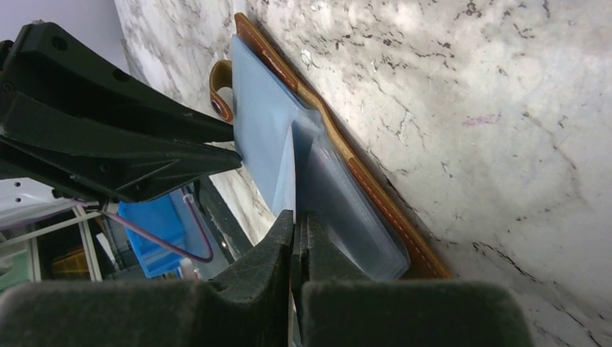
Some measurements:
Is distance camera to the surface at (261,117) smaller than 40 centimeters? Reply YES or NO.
YES.
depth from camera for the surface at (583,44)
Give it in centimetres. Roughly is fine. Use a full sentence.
In camera coordinates, the surface at (583,44) has a depth of 7 centimeters.
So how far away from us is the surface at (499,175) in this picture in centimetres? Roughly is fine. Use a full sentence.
The surface at (499,175) is at a depth of 9 centimeters.
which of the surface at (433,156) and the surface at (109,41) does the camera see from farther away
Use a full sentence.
From the camera's viewpoint, the farther of the surface at (433,156) and the surface at (109,41) is the surface at (109,41).
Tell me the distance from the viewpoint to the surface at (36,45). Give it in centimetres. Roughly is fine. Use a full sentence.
From the viewpoint of this photo, the surface at (36,45) is 18 centimeters away.
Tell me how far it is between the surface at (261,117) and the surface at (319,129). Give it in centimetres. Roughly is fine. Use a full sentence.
The direct distance between the surface at (261,117) and the surface at (319,129) works out to 5 centimeters.
